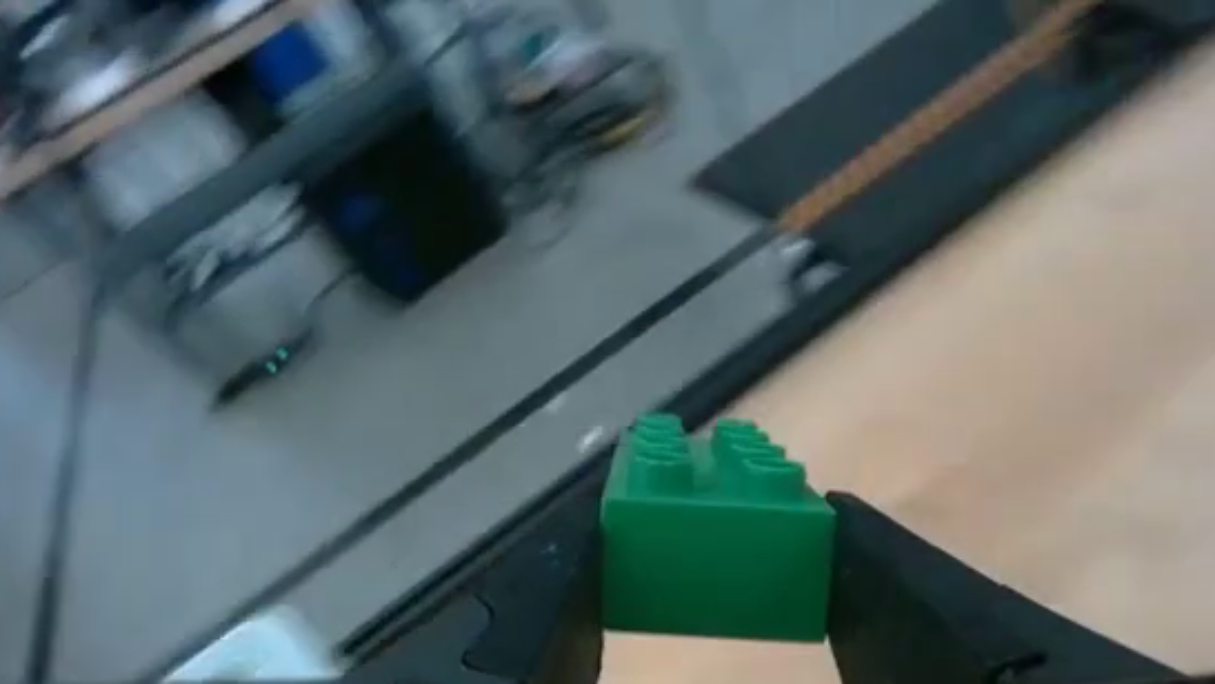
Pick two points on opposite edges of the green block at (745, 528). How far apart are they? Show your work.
Actual size ≈ 3.0 cm
Edges: (602, 520), (830, 534)
Size in the image = √((830 − 602)² + (534 − 520)²) = 228 px
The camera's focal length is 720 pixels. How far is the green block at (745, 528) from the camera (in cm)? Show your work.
Depth = focal length × actual size / size in the image = 720 × 3.0 / 228 = 9.5 cm
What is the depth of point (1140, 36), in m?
0.48
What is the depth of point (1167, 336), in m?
0.35
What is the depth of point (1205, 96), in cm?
45.2
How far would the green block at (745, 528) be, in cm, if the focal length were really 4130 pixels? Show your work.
Depth = focal length × actual size / size in the image = 4130 × 3.0 / 228 = 54.3 cm
